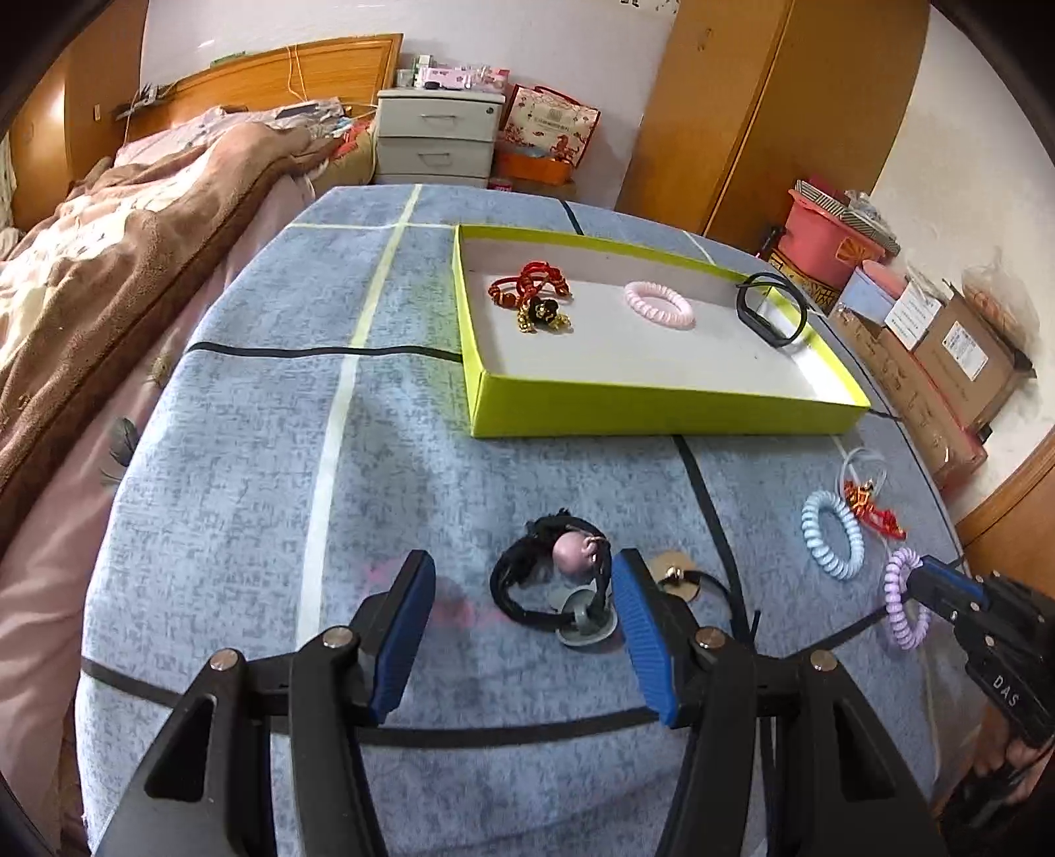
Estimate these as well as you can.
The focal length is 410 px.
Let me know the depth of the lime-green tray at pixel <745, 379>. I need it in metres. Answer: 0.235m
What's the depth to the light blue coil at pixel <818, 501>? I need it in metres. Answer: 0.176m
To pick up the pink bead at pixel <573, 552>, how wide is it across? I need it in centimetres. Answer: 1.5cm
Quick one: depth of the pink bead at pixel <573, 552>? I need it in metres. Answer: 0.132m
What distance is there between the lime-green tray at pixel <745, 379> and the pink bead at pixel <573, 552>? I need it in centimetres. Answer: 18.6cm
